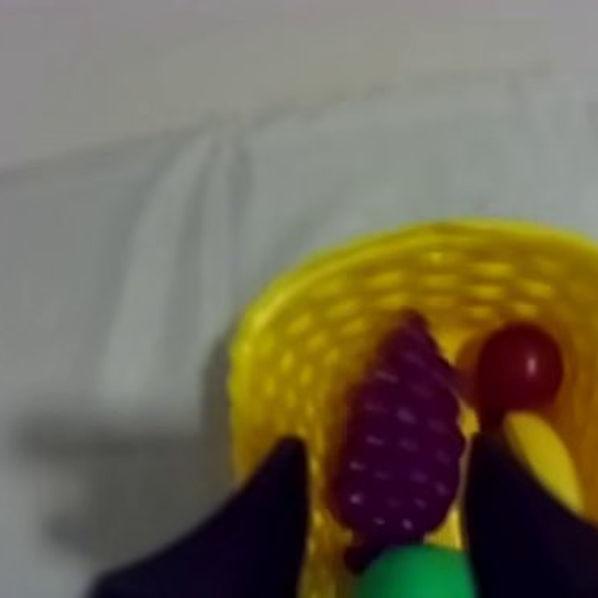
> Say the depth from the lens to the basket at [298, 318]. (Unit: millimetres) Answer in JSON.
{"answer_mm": 269}
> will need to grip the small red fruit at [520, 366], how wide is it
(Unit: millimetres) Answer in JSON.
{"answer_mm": 50}
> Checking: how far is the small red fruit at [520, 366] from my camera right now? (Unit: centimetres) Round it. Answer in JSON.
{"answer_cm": 31}
